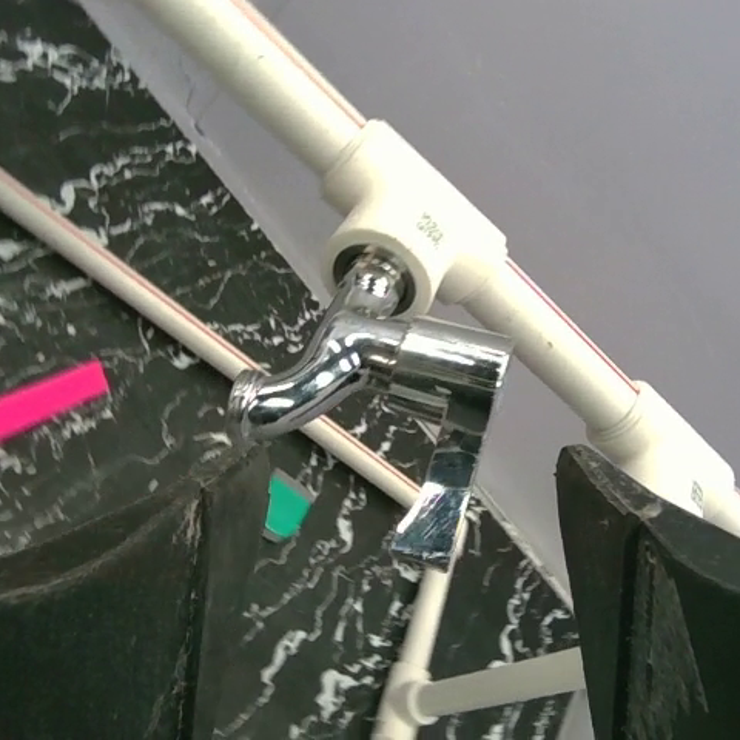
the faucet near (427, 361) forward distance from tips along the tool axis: 3.2 cm
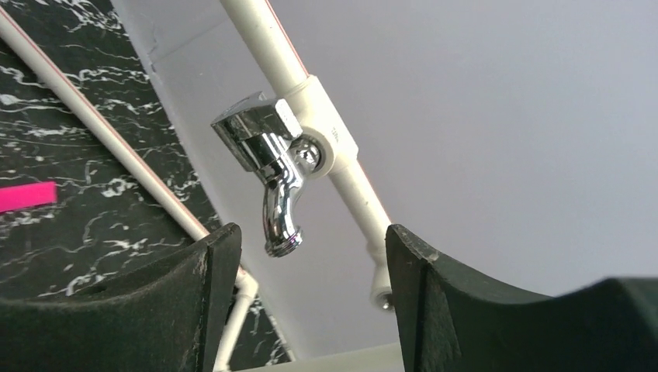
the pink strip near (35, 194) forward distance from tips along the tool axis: 16.7 cm
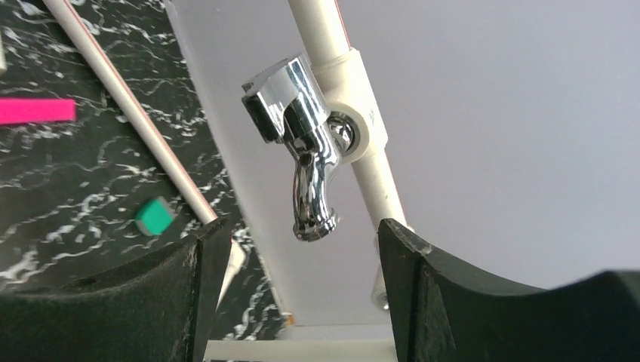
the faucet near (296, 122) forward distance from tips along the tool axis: 2.2 cm
